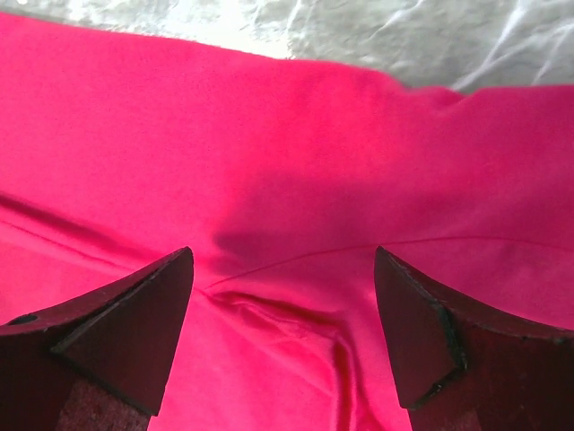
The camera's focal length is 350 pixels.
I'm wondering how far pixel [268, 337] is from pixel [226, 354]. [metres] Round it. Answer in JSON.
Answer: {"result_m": 0.04}
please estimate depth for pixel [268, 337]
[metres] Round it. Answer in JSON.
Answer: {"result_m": 0.18}
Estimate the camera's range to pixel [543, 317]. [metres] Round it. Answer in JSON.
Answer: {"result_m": 0.16}
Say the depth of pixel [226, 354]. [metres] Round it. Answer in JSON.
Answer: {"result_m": 0.20}
